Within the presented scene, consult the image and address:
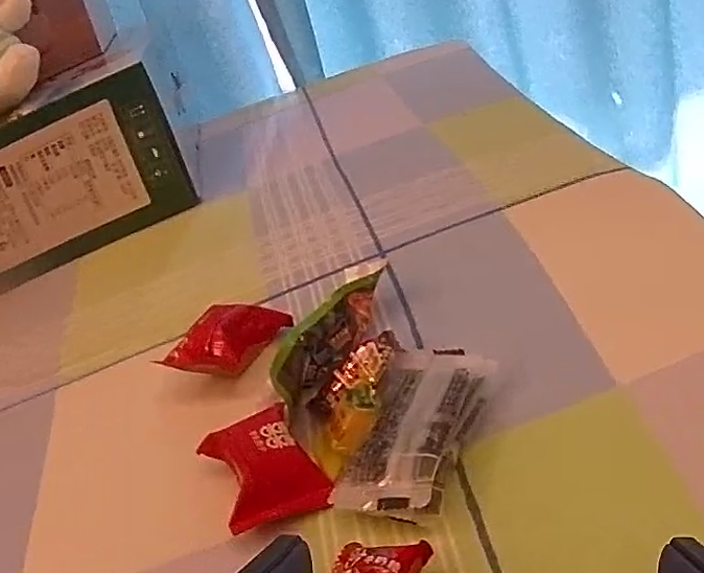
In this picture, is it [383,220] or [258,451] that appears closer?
[258,451]

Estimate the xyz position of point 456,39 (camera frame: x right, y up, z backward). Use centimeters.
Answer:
(11.2, 28.2, -85.5)

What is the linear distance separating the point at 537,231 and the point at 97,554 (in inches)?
11.66

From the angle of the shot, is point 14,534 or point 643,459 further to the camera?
point 14,534

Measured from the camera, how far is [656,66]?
32.88 inches

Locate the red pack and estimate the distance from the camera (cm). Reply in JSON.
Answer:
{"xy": [271, 466], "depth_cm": 32.5}

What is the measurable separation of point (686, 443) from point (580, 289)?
4.80 inches

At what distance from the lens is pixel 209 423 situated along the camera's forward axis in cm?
39.4

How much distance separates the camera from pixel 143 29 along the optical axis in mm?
718

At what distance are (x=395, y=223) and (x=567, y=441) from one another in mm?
226

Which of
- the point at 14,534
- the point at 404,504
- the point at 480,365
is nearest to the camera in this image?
the point at 404,504

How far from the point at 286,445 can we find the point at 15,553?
6.42 inches

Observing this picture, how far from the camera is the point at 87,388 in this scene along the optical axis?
1.510ft

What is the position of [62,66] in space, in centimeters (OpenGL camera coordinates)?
(-27.0, 20.3, -66.7)

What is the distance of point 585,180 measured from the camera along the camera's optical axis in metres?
0.477

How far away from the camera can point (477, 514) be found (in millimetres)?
293

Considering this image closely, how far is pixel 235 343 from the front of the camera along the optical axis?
408 mm

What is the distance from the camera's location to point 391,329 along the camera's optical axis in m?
0.389
